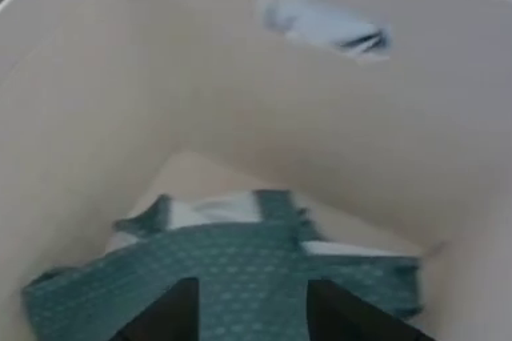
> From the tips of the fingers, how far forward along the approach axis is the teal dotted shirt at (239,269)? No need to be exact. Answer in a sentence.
I'd say 0.14 m.
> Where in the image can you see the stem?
I can't see the stem here.
